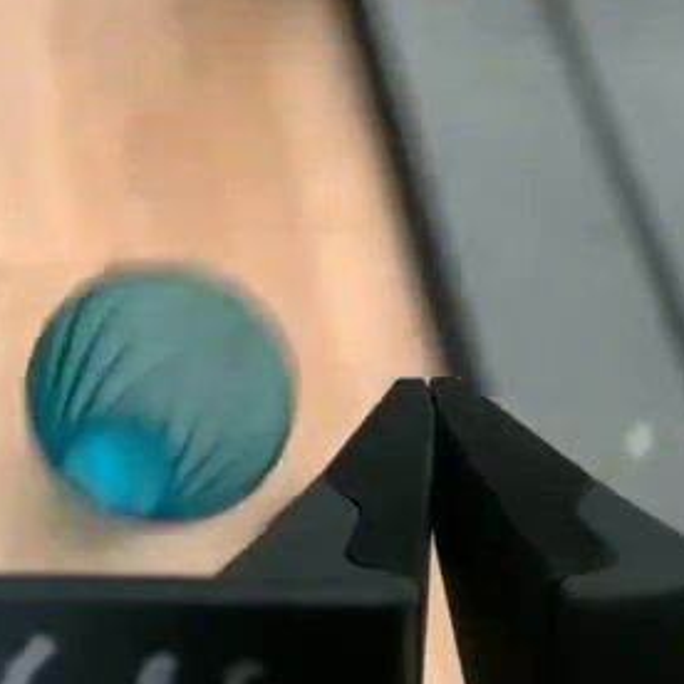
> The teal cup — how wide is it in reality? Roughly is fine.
Best guess: 9cm.
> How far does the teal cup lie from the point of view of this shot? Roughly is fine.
26cm.
